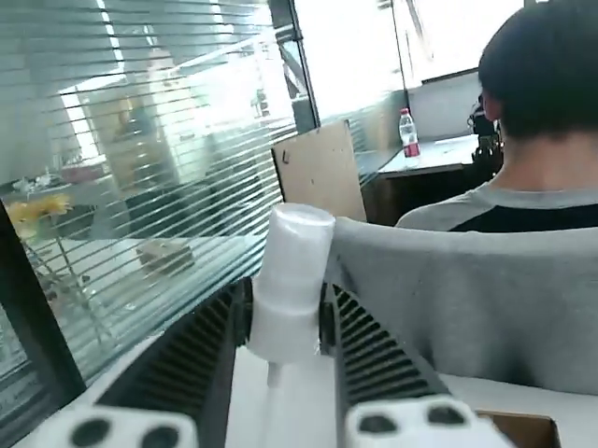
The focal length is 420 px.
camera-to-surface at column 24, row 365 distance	28 inches
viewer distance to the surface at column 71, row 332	30 inches
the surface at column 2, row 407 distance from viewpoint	27 inches
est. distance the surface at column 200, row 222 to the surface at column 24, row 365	18 inches
